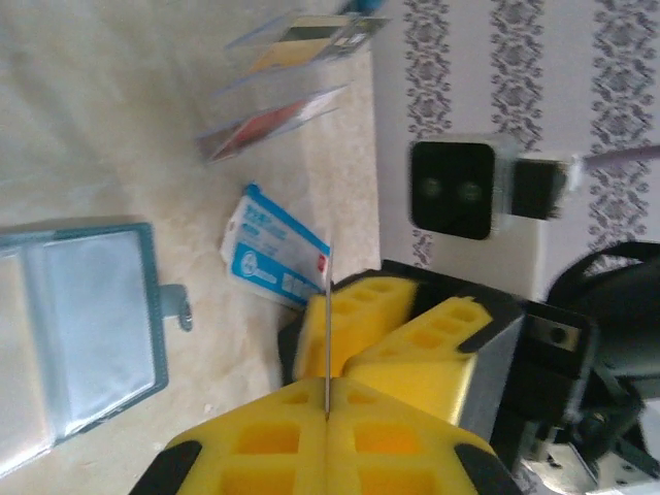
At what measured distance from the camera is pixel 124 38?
23.2 cm

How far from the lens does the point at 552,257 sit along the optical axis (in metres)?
0.615

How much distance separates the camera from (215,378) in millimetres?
304

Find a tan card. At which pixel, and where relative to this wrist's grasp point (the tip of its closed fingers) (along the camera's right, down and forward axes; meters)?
(295, 45), offset (-0.019, -0.168, 0.170)

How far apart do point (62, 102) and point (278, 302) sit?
0.236 metres

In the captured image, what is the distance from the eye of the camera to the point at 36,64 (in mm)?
190

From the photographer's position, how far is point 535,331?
163 millimetres

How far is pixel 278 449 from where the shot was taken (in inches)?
2.84

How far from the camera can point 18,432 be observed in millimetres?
173

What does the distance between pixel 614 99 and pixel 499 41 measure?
0.180 metres

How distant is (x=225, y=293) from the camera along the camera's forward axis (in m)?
0.315

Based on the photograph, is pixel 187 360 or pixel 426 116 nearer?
pixel 187 360

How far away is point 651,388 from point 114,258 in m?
0.295

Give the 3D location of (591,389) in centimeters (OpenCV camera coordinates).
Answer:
(15.0, 7.7, 22.5)

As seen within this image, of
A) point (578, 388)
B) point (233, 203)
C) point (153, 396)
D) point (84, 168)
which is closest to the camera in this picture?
point (578, 388)

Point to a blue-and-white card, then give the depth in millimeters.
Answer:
(270,258), 362 millimeters

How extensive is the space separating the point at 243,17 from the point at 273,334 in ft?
0.905

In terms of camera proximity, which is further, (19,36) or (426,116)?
(426,116)

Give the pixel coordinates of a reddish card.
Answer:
[270,126]

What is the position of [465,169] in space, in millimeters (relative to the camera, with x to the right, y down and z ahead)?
(58, -33, 166)
